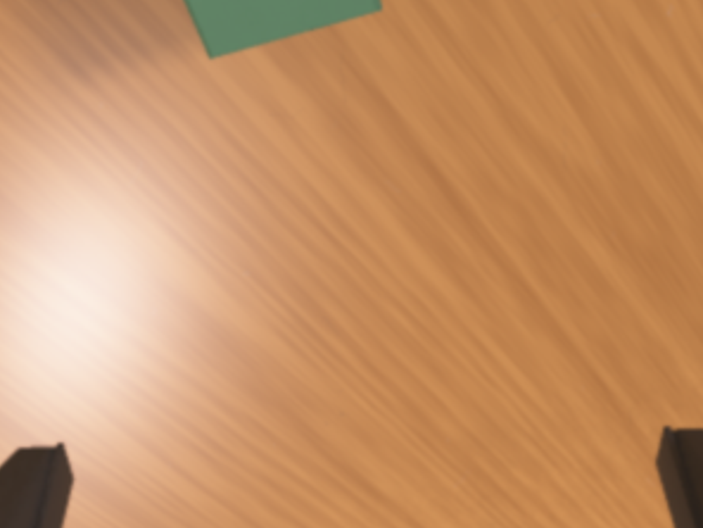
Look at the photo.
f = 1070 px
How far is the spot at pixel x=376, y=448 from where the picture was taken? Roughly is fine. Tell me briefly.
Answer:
It's about 14 inches away.
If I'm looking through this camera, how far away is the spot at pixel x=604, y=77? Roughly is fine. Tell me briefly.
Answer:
Around 10 inches.
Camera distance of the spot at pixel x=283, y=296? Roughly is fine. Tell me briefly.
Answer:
About 12 inches from the camera.
